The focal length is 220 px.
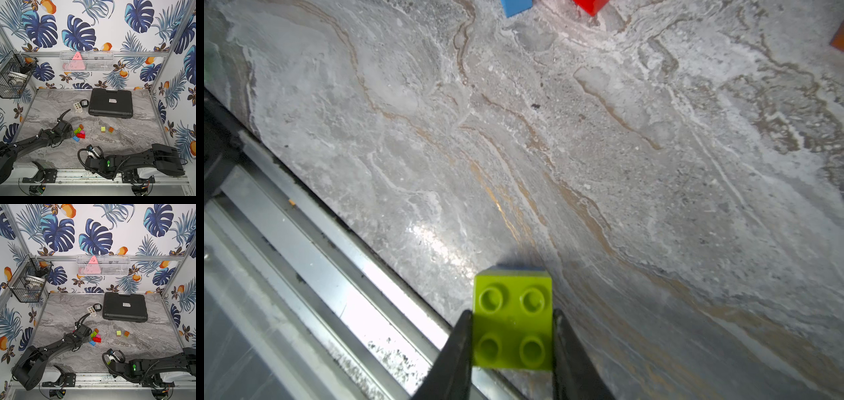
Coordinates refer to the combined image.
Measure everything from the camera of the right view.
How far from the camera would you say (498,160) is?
0.468 ft

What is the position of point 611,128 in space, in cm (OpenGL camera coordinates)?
(6.0, 3.8, -13.7)

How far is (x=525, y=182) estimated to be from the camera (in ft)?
0.455

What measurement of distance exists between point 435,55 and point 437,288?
14.8cm

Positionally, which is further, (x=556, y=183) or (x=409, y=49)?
(x=409, y=49)

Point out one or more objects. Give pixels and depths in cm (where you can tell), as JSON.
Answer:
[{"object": "blue brick", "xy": [515, 7]}, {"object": "held lime brick", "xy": [512, 322], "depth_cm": 8.5}, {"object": "red brick", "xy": [590, 4]}, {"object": "metal rail", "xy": [308, 263], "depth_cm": 14.7}]

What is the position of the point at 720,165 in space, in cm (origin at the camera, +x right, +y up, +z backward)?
(11.7, 1.6, -12.6)

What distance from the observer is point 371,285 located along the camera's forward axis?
14.1 centimetres

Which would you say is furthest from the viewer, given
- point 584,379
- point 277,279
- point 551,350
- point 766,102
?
point 277,279

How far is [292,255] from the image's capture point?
0.490ft

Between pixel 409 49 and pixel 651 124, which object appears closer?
pixel 651 124

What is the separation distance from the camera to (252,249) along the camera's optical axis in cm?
15.3

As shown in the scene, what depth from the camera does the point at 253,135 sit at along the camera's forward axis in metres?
0.170

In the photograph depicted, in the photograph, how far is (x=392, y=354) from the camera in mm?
133

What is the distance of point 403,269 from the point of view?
141 mm

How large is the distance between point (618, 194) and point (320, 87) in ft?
0.728

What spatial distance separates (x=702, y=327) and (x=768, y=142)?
0.336 ft

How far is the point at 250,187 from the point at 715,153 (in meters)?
0.307
